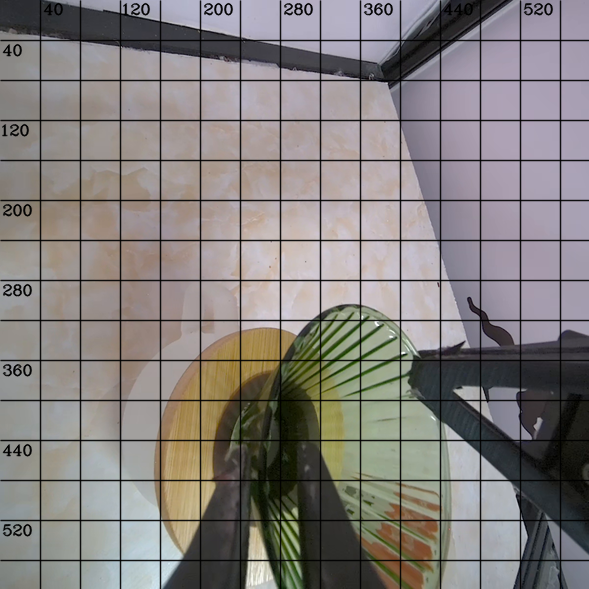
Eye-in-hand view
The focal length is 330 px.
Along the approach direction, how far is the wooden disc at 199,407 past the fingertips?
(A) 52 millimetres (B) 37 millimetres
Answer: B
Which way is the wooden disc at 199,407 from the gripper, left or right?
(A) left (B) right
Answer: A
